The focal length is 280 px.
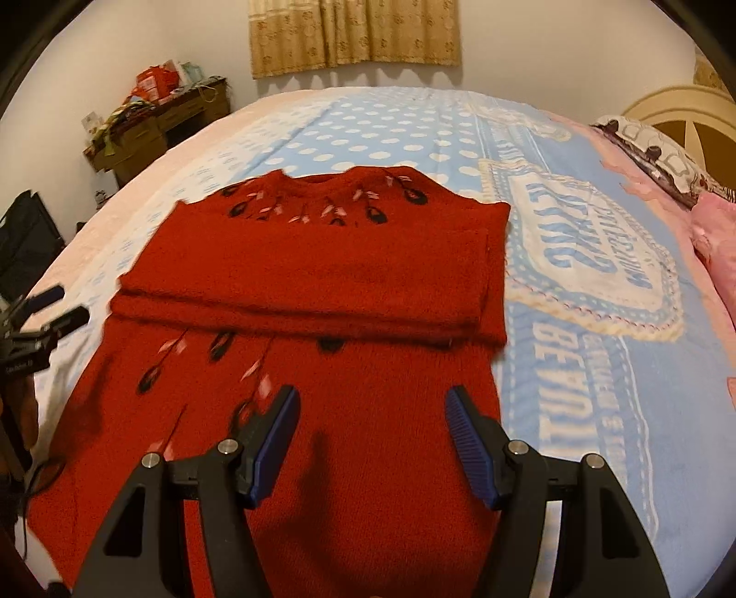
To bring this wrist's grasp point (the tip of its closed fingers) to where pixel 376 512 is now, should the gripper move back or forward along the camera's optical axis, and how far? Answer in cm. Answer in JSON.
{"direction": "back", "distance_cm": 2.1}

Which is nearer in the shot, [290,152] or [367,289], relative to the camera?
[367,289]

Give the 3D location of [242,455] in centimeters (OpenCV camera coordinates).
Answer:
(-3.7, 4.0, 7.0)

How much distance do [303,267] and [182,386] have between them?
0.132 meters

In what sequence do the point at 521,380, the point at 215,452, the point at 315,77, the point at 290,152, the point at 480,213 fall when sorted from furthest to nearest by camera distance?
the point at 315,77, the point at 290,152, the point at 480,213, the point at 521,380, the point at 215,452

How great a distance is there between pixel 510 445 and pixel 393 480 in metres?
0.069

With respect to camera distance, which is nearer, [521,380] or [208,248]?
[521,380]

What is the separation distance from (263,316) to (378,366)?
90 mm

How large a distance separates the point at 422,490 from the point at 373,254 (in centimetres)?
17.6

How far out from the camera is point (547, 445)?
12.7 centimetres

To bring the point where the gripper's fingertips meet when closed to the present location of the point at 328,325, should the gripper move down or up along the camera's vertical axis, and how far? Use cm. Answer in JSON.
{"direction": "up", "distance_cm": 3.1}

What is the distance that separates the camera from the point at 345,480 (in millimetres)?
120

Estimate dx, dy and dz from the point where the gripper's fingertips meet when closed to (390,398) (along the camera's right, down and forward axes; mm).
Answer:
(10, 8, 20)

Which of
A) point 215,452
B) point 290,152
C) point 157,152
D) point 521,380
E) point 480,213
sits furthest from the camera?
point 157,152

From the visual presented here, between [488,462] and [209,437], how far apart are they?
147mm

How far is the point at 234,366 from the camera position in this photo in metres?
0.169

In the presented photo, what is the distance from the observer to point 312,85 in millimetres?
1569

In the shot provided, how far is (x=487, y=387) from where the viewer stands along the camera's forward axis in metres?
0.148

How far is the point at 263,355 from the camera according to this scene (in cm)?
17.4

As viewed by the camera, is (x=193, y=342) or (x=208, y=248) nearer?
(x=193, y=342)

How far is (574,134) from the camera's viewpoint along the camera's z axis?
543 millimetres

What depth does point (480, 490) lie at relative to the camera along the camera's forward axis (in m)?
0.067

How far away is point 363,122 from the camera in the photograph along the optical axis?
507mm

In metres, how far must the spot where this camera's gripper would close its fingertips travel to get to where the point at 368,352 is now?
0.044

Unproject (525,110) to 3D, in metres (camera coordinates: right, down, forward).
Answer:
(0.556, -0.740, 0.697)

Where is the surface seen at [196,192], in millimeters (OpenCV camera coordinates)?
(-293, -210, 377)

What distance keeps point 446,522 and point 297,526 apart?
0.070m
